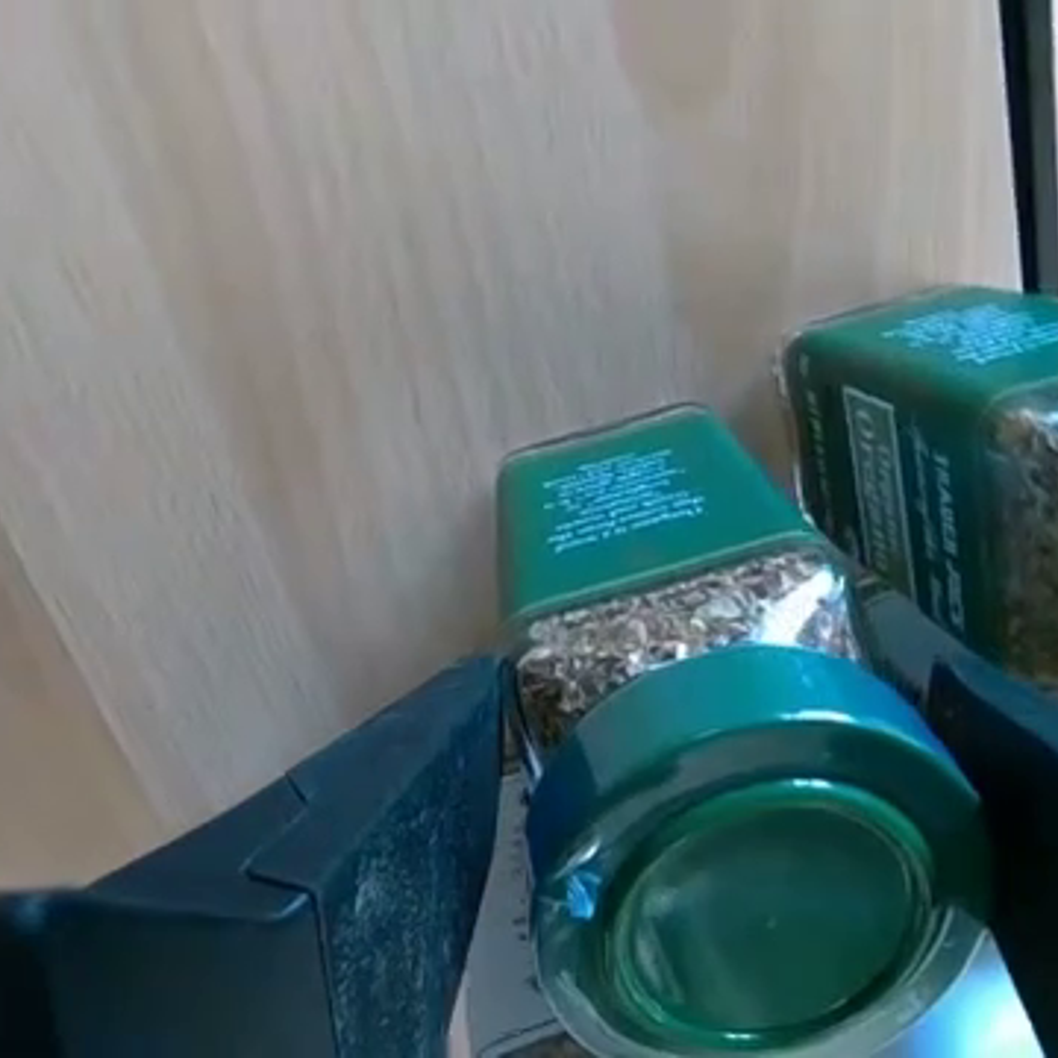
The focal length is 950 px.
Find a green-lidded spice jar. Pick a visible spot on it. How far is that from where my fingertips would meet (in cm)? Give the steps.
Where the fingertips would meet: pixel (722, 695), depth ≈ 10.9 cm
Green-lidded spice jar: pixel (753, 824), depth ≈ 8.0 cm
Forward = object depth - fingertip depth = 8.0 - 10.9 = -2.9 cm
Right of the fingertips ≈ 0.0 cm
Down from the fingertips ≈ 0.6 cm
Total distance = sqrt(forward^2 + right^2 + down^2) = sqrt((-2.9)^2 + 0.0^2 + 0.6^2) = 3.0 cm
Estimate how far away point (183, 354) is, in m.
0.159
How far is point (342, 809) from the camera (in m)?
0.068
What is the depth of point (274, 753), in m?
0.186
